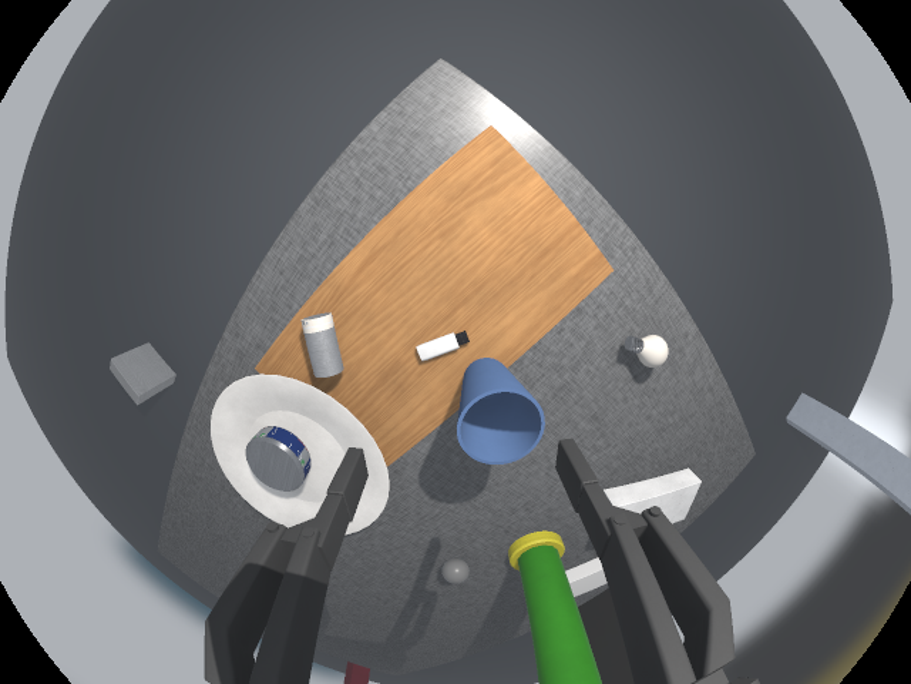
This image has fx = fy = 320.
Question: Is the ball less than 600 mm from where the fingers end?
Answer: Yes.

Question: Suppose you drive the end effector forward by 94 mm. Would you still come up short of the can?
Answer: Yes.

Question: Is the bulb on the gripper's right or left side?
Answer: Right.

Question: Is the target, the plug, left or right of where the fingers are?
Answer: Left.

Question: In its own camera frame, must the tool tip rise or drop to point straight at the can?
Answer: Down.

